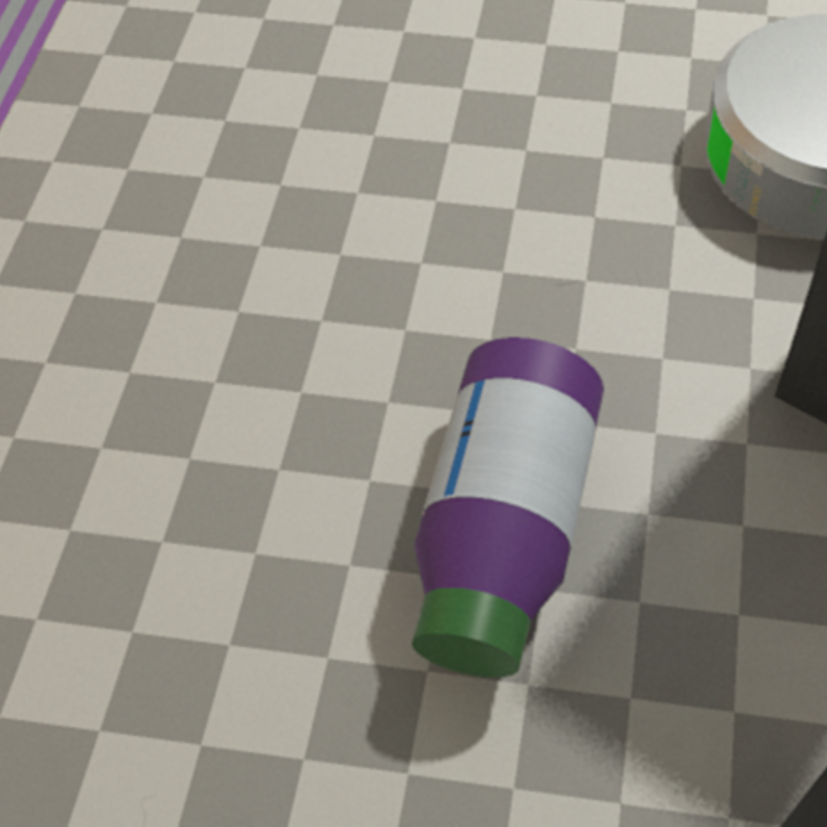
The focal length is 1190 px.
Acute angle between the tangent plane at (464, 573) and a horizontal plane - 29 deg
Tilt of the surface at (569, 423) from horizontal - 44 deg
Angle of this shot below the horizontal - 58 deg
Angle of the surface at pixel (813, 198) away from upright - 0 deg
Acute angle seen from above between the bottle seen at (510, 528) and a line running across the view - 75 deg
